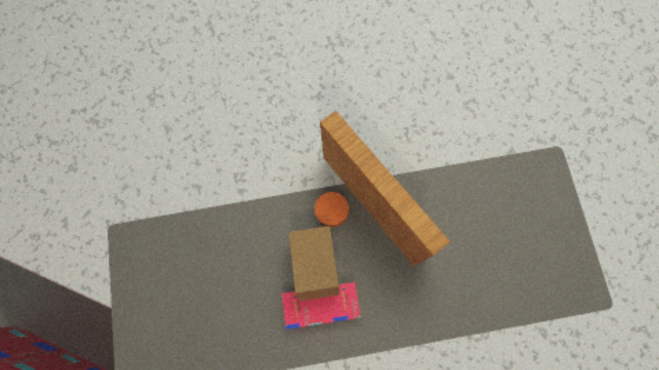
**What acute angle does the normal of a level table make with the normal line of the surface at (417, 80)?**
0°

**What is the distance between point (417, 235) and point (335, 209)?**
0.142 meters

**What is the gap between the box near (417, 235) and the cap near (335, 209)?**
0.015 meters

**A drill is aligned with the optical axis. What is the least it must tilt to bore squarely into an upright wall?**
73°

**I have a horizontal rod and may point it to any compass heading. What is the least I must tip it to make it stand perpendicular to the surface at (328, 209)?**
90°

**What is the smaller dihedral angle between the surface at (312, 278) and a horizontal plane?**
13°

